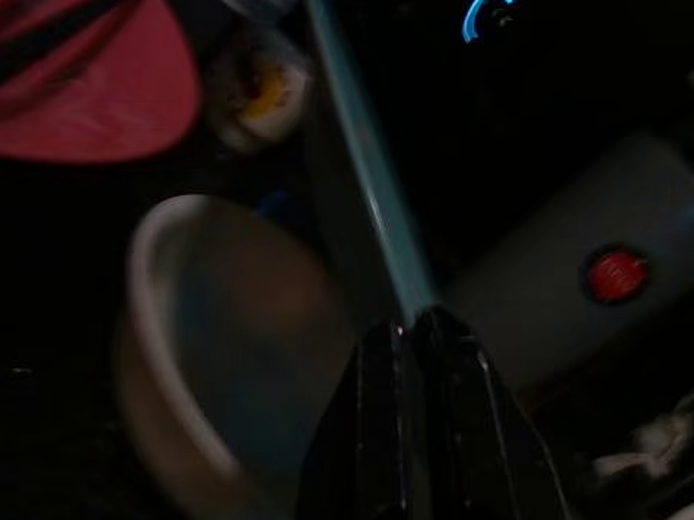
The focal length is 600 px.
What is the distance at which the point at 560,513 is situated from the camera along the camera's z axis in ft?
0.213

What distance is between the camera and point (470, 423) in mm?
76

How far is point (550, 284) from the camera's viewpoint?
0.431 m

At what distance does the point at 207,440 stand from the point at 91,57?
0.148 m

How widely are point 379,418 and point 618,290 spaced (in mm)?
389

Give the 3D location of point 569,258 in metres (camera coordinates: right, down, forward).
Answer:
(0.167, -0.002, 0.426)

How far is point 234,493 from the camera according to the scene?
0.172m

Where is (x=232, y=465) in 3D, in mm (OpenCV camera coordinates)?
(-33, 59, 170)

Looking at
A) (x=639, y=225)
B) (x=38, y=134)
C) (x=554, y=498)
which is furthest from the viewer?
(x=639, y=225)

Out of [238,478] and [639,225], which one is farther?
[639,225]

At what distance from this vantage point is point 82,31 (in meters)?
0.215

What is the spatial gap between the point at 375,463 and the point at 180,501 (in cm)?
13.4

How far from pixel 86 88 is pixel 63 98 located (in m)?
0.016

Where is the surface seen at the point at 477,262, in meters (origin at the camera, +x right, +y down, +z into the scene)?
(0.109, 0.002, 0.477)

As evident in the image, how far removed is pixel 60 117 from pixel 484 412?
163 millimetres

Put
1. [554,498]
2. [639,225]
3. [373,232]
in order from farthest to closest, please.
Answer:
[639,225] > [373,232] > [554,498]

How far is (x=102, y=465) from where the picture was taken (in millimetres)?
186

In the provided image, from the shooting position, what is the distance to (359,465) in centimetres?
7.1

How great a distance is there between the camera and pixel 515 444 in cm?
7.3

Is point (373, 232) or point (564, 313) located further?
point (564, 313)

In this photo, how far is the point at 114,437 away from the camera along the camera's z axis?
7.70 inches

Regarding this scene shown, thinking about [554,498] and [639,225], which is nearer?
[554,498]
